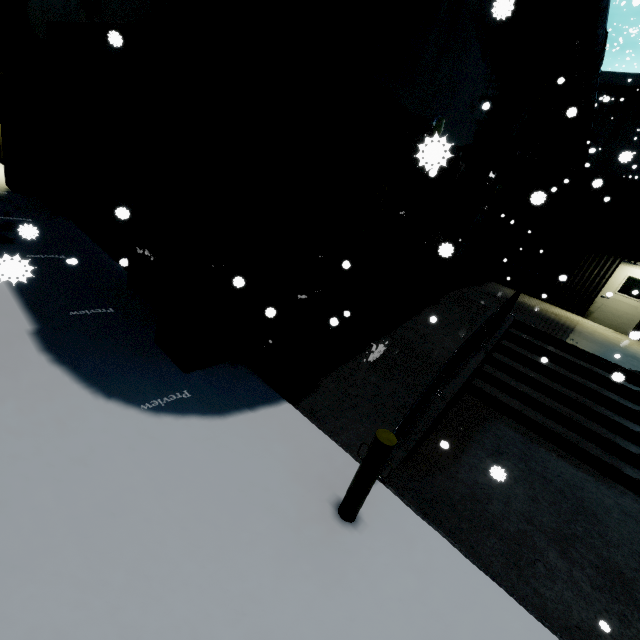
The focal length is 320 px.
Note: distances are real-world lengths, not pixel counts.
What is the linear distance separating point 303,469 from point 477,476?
9.24 ft

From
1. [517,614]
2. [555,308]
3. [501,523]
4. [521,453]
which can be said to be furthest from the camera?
[555,308]

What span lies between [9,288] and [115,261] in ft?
7.91

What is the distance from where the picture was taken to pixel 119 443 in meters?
3.46

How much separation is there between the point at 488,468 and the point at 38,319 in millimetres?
7366

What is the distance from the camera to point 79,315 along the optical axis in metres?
5.27

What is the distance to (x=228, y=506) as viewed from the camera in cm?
321

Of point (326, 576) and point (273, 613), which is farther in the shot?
point (326, 576)

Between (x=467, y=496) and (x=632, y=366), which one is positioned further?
(x=632, y=366)

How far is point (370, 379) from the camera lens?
579 centimetres

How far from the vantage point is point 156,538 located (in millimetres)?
2775

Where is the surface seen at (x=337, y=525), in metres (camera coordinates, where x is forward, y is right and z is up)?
(3.39, 0.19, -2.18)

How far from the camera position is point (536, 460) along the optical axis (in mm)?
5699

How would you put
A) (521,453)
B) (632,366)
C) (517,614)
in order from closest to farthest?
(517,614) < (521,453) < (632,366)

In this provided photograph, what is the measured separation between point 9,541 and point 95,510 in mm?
545

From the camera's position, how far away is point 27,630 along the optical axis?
2.09 m

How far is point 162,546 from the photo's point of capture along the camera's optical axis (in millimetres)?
2736

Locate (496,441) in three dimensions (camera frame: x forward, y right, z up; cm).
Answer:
(585, 323, -222)

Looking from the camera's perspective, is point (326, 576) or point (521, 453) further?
point (521, 453)

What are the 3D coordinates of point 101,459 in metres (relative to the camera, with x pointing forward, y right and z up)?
(3.26, -2.22, -1.42)

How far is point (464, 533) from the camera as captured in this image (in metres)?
3.88

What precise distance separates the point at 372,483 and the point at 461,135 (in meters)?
9.53

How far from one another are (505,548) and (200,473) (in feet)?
12.2
